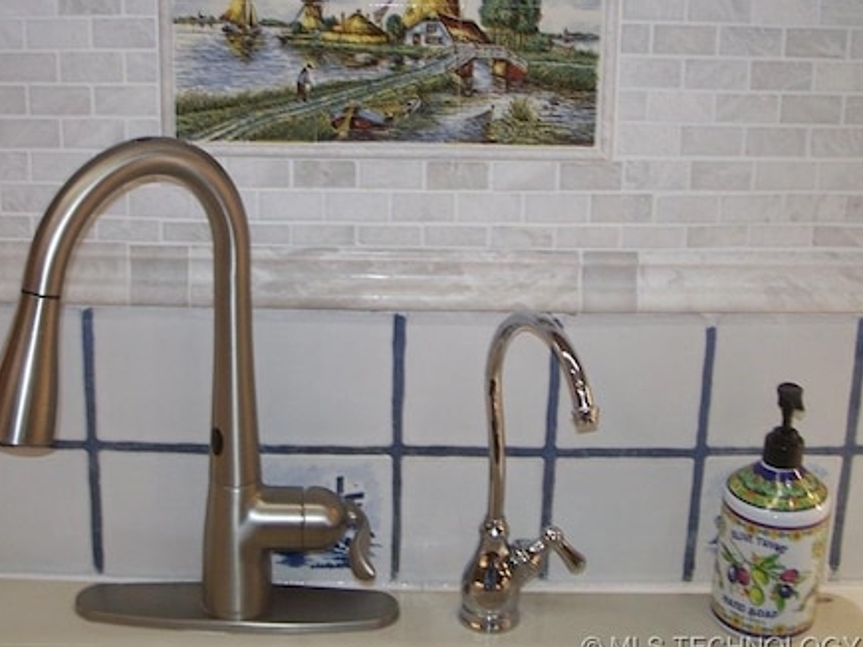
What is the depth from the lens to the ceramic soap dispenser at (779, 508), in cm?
94.1
